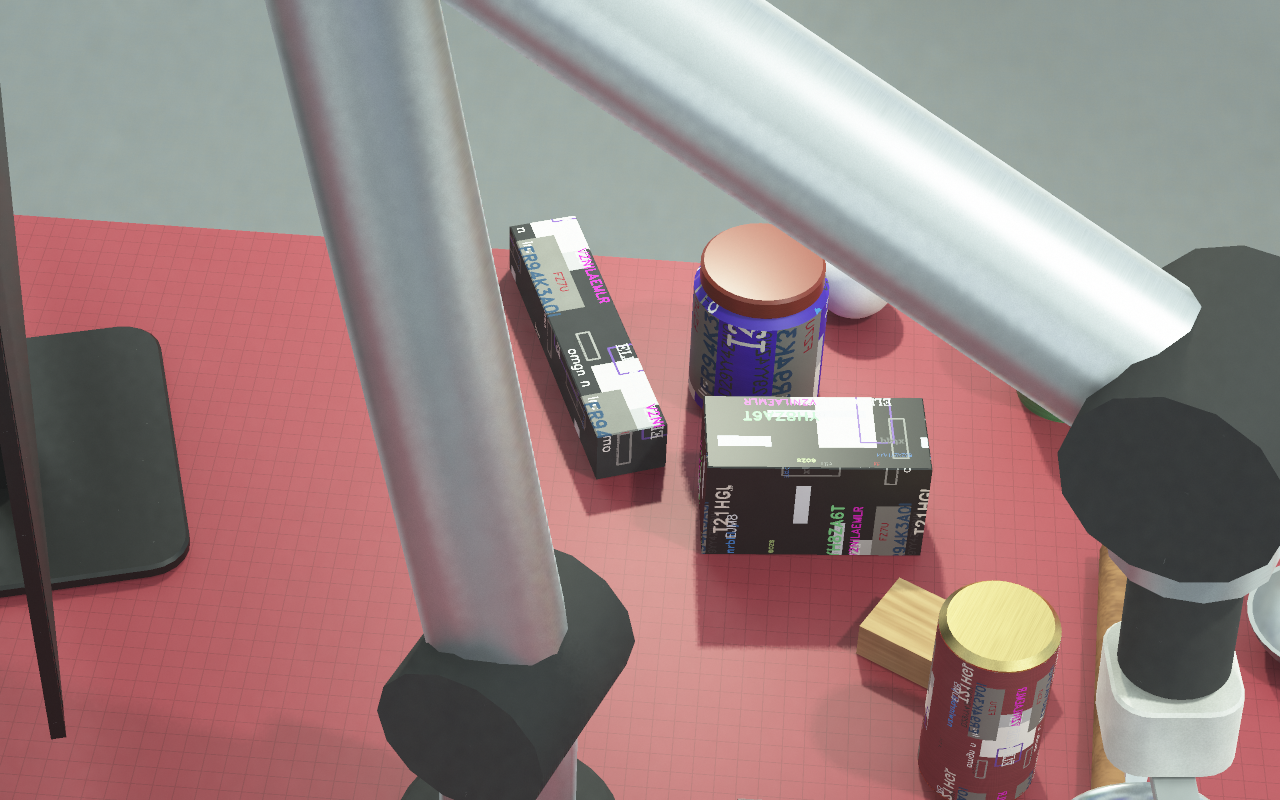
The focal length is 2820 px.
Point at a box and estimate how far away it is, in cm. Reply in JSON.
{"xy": [813, 475], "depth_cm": 166.0}
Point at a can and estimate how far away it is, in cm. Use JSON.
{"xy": [988, 691], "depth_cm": 149.7}
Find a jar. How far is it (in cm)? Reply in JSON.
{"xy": [757, 316], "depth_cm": 171.8}
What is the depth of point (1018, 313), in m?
1.092
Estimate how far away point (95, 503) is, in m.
1.705
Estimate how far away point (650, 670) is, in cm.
163.5
